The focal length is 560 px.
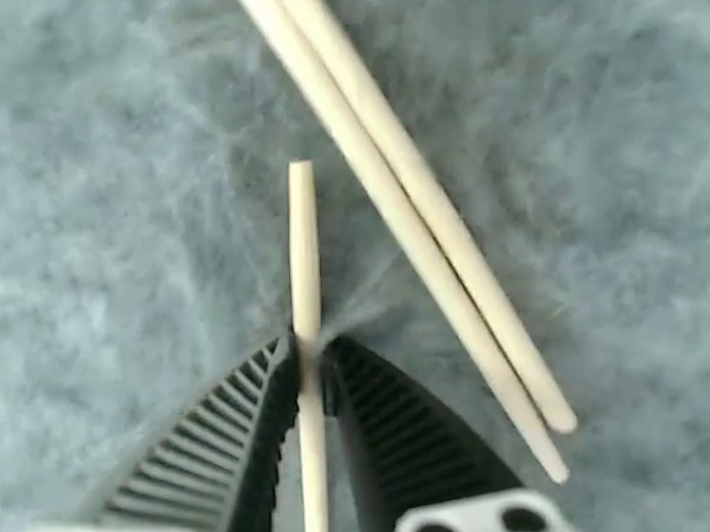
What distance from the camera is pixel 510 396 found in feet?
0.415

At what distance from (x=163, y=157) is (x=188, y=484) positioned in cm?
6.3

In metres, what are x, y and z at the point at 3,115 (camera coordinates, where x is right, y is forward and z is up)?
(-0.068, 0.110, 0.029)

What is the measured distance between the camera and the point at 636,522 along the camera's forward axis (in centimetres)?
13.9

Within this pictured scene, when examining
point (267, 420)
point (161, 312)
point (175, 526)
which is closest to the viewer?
point (175, 526)

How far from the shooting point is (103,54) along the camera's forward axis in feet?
0.352

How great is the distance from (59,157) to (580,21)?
104 mm

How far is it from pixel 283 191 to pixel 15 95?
2.12 inches

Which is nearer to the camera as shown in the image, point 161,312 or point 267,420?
point 267,420

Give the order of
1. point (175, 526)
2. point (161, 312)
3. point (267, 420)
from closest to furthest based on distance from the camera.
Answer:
1. point (175, 526)
2. point (267, 420)
3. point (161, 312)

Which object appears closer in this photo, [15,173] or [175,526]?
[175,526]

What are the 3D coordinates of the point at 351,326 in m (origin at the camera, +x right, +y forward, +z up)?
(-0.001, 0.123, -0.013)

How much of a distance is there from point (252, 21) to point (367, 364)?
2.72 inches

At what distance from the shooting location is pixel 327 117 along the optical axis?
0.108 metres

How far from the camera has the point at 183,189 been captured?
0.114 metres

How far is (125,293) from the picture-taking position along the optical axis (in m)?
0.121

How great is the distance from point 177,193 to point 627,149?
0.092 m

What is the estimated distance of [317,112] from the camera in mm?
110

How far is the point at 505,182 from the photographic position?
114 millimetres

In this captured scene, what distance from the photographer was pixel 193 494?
82 mm

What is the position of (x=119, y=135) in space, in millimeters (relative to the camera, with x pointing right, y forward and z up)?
(-46, 111, 26)

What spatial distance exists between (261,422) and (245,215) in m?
0.043
